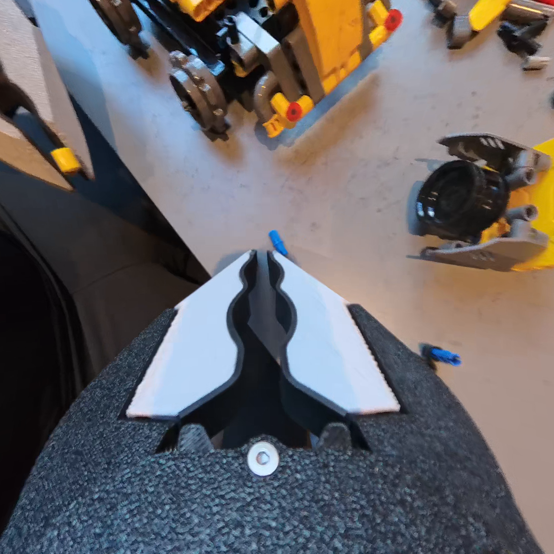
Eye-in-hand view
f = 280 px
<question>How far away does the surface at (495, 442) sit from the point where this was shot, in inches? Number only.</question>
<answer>5</answer>
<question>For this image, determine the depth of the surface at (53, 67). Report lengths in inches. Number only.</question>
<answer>5</answer>
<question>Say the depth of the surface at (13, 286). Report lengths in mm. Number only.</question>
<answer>223</answer>
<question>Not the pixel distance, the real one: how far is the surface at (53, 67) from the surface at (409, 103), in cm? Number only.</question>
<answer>18</answer>
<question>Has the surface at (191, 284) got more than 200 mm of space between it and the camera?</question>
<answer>Yes.</answer>
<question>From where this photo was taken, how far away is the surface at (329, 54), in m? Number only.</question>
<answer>0.13</answer>
